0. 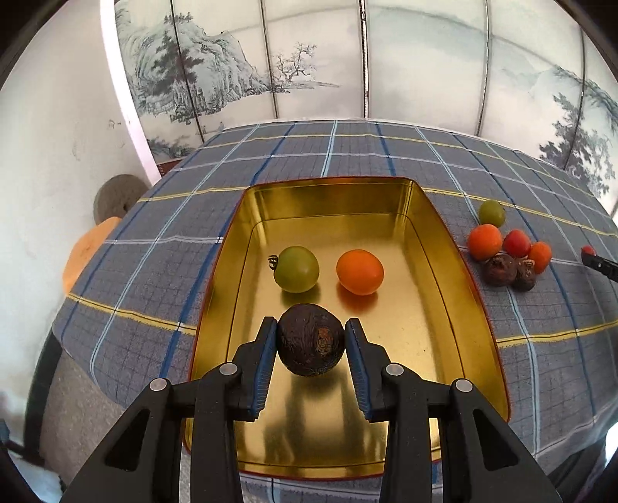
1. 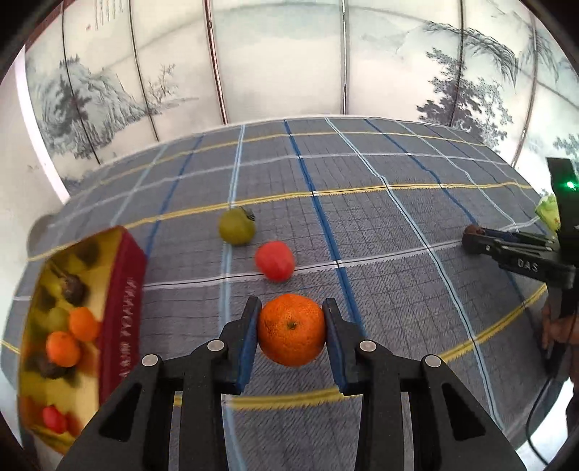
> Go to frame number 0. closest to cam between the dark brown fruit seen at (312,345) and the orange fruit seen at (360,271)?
The dark brown fruit.
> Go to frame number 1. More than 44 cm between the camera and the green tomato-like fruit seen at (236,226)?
No.
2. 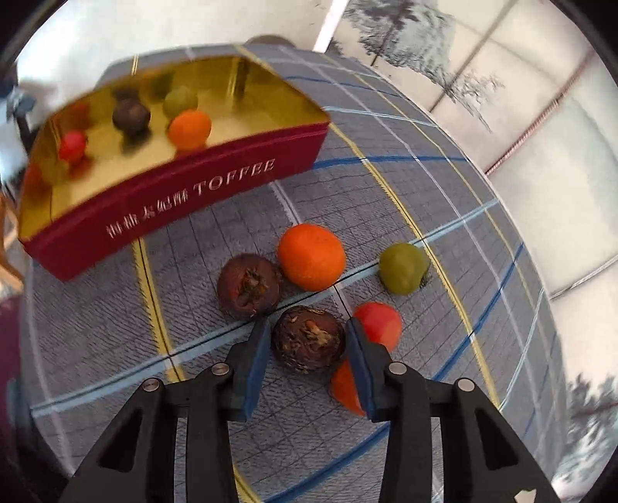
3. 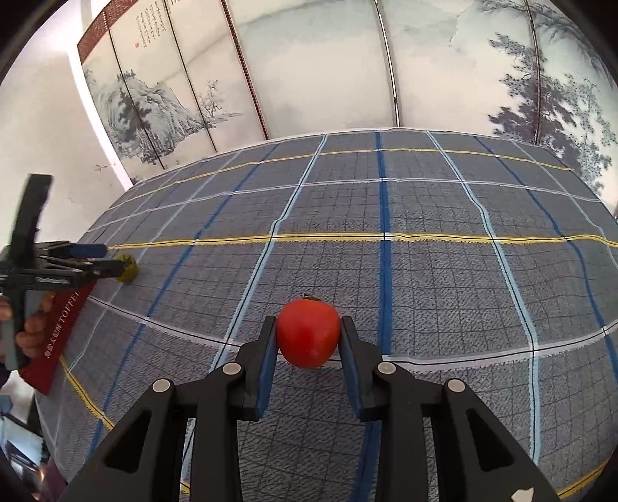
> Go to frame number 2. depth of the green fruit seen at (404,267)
14.9 cm.
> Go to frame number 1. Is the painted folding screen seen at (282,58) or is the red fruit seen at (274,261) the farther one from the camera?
The painted folding screen.
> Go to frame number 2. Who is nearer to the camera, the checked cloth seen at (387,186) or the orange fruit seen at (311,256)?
The orange fruit.
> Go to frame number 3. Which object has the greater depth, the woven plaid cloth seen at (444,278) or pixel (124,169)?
Pixel (124,169).
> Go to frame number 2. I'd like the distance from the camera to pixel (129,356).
9.8 cm.
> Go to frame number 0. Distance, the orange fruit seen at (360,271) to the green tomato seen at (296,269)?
4.7 cm.
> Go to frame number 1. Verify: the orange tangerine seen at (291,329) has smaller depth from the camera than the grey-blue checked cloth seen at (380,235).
Yes.
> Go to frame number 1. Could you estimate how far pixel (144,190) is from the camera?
32.4 cm.
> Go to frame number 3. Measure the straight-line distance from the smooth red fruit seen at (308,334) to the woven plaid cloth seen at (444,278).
11.2 cm.
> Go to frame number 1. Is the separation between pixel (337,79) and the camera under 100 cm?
Yes.
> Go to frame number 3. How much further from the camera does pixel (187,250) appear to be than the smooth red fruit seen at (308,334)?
15.2 cm.
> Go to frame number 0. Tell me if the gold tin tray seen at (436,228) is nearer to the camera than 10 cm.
No.
